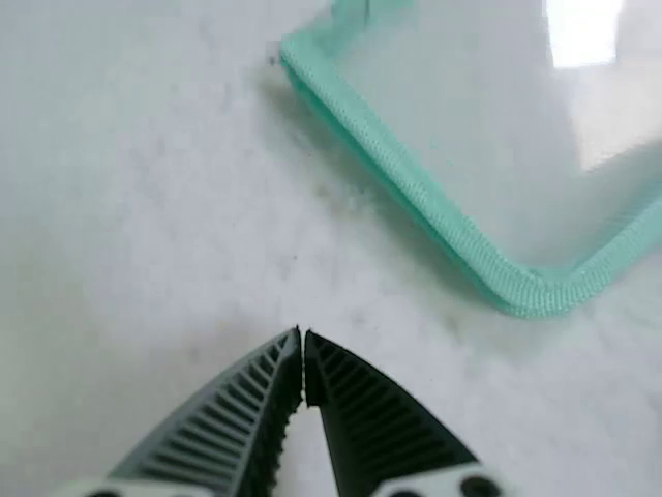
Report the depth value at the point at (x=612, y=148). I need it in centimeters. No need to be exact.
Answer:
About 16 centimeters
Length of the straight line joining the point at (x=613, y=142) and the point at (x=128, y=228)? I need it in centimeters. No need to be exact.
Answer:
About 18 centimeters
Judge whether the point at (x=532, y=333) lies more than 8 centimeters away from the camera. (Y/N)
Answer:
Y
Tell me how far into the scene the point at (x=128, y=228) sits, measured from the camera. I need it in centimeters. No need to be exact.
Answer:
About 17 centimeters
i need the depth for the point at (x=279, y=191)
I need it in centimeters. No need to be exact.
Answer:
About 17 centimeters
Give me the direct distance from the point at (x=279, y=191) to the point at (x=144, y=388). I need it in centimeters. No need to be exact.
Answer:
About 8 centimeters
